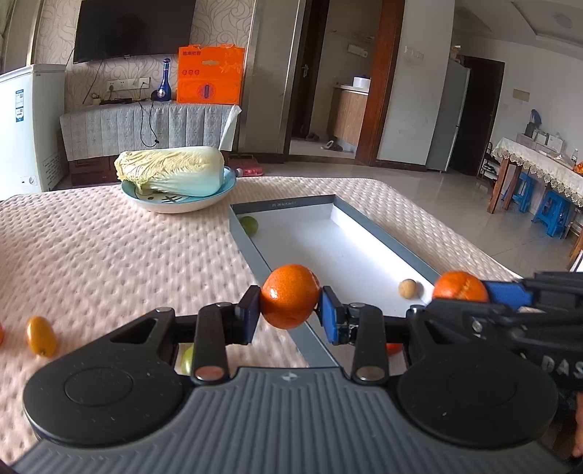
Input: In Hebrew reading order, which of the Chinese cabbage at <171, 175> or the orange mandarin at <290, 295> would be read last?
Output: The Chinese cabbage
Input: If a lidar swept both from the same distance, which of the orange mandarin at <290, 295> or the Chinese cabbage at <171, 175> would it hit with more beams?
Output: The Chinese cabbage
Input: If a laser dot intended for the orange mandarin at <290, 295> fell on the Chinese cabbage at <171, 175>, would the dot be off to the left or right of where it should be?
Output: Left
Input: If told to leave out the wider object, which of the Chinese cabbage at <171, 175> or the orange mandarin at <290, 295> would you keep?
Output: The orange mandarin
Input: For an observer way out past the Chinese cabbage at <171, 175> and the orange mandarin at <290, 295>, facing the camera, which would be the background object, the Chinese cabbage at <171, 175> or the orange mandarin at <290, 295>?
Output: The orange mandarin
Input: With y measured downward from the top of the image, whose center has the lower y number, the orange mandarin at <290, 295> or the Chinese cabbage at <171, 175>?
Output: The Chinese cabbage
